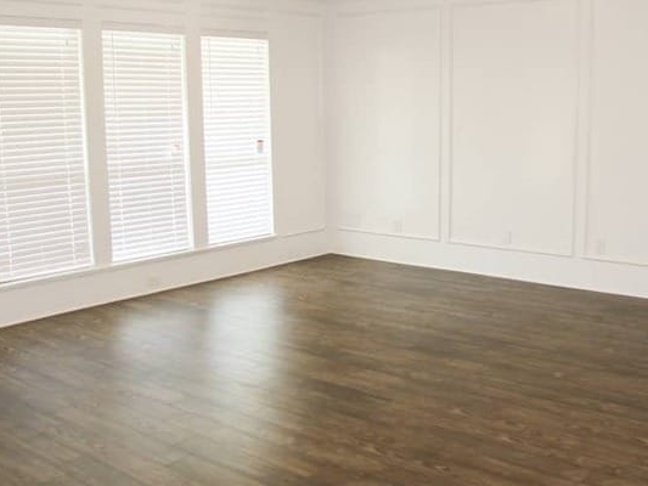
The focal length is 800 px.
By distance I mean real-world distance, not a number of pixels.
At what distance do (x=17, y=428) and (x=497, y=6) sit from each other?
515cm

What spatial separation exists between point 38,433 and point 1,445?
0.19m

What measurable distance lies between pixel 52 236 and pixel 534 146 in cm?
401

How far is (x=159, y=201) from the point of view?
674 centimetres

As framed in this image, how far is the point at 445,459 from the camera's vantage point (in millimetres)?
3559

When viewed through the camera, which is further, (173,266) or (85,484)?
(173,266)

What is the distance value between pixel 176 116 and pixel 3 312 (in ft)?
7.16

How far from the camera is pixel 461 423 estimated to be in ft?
13.0

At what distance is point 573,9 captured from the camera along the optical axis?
648cm

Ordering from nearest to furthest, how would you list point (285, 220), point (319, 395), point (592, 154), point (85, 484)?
point (85, 484), point (319, 395), point (592, 154), point (285, 220)

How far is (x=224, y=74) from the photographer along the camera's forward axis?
7.14 m

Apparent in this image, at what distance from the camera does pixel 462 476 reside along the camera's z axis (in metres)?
3.39

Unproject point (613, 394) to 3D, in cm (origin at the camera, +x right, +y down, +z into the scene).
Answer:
(155, 81, 433)

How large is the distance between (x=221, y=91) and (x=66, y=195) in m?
1.79

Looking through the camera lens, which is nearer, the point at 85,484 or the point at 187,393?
the point at 85,484

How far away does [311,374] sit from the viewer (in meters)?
4.69

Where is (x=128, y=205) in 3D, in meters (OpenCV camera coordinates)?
(-1.60, -0.30, 6.51)

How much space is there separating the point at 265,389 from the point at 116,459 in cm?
107

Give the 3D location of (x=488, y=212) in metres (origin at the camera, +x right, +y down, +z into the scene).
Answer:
(1.47, -0.28, 7.22)

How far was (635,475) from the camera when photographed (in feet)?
11.1

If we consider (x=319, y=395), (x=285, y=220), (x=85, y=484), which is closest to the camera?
(x=85, y=484)

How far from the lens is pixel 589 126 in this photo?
21.4ft

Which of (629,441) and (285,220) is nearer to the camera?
(629,441)
